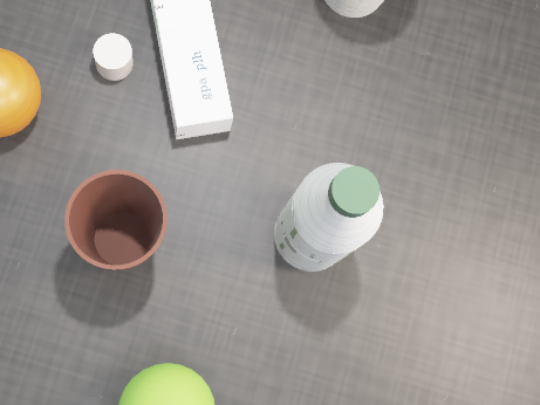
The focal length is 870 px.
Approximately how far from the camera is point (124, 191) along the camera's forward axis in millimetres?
633

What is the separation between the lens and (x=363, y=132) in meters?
0.720

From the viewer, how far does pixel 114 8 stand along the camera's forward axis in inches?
28.19

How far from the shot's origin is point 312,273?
27.23 inches

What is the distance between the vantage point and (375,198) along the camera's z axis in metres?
0.535

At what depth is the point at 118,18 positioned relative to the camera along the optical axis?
28.15 inches

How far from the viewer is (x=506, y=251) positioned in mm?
714
